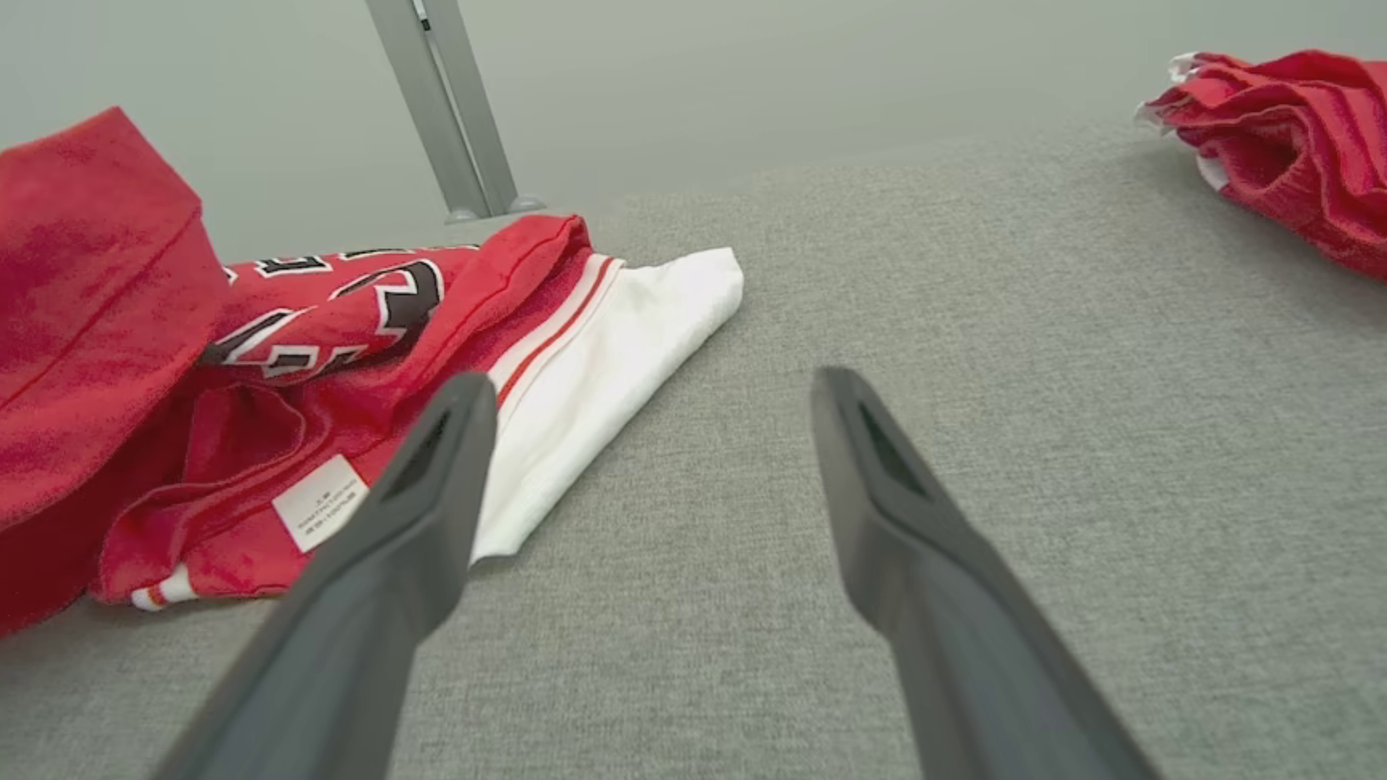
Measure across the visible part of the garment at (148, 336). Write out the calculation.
Real size: about 13.9 cm
Endpoints: (101, 115), (203, 594)
Apparent size = sqrt((203 - 101)^2 + (594 - 115)^2) = 490 px
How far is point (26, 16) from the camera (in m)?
0.701
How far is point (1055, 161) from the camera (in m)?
0.360
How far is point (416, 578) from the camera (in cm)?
8.3
